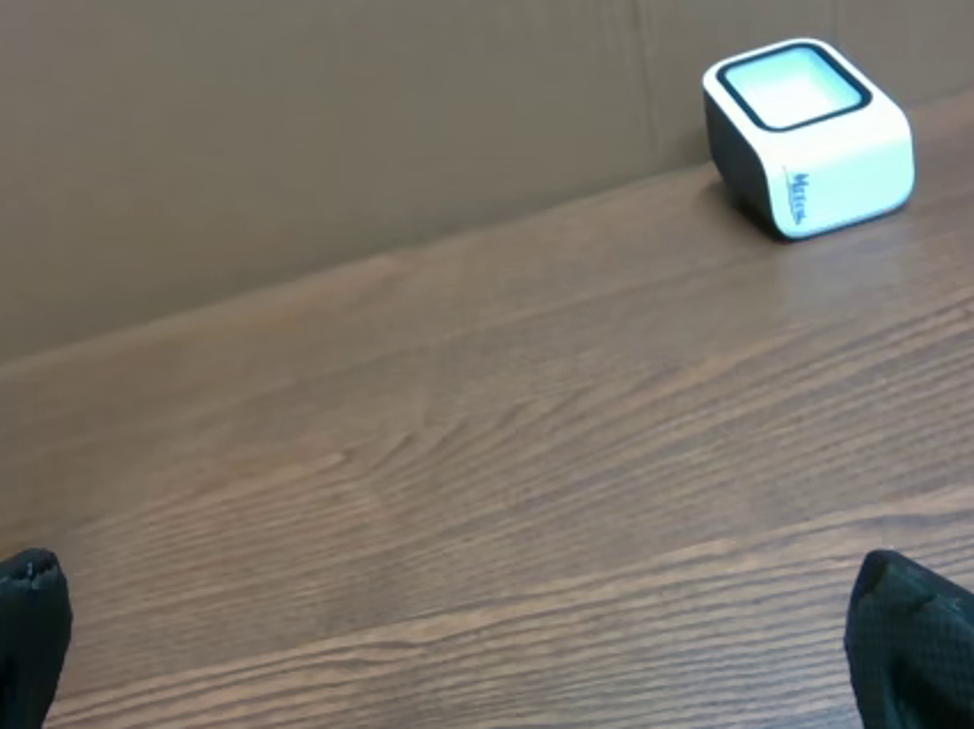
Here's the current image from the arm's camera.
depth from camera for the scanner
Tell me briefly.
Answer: Depth: 44.7 cm.
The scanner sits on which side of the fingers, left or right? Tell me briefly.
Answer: That's right.
